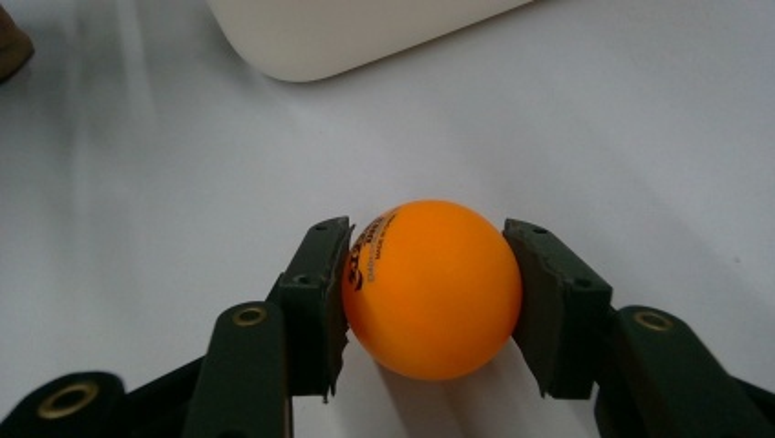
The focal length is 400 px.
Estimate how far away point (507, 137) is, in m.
0.15
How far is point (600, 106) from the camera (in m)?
0.15
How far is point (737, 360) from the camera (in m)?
0.10
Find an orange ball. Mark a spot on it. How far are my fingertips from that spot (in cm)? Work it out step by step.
Where the fingertips would meet: at (418, 242), depth ≈ 11.2 cm
Orange ball: at (432, 283), depth ≈ 6.4 cm
Ahead = object depth - fingertip depth = 6.4 - 11.2 = -4.8 cm
Right of the fingertips ≈ -0.1 cm
Down from the fingertips ≈ 0.4 cm
Total distance = sqrt(ahead^2 + right^2 + down^2) = sqrt((-4.8)^2 + (-0.1)^2 + 0.4^2) = 4.8 cm
